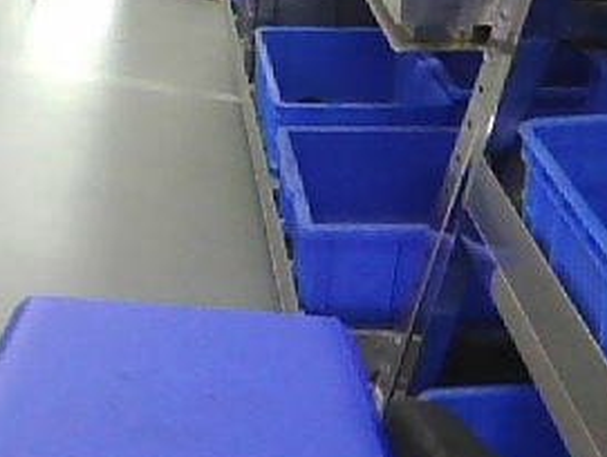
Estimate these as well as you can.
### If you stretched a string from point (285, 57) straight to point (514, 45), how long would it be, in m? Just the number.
1.07

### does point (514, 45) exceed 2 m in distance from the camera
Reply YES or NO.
NO.

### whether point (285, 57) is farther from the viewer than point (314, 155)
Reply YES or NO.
YES.

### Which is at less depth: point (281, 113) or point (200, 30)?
point (281, 113)

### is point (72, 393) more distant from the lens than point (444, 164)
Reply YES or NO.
NO.

